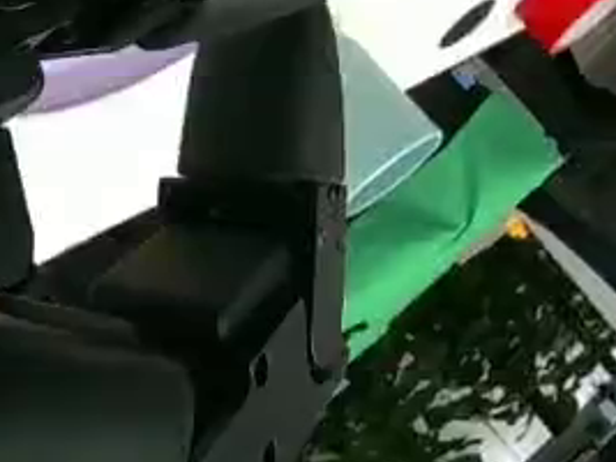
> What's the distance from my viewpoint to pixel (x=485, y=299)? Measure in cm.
about 453.0 cm
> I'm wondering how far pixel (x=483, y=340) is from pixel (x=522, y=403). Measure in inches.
about 13.5 in
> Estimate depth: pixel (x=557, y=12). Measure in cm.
about 78.5 cm
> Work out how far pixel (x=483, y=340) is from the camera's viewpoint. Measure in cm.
about 449.3 cm
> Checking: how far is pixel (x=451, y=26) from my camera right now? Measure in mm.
about 719 mm
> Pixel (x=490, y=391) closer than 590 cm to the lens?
yep
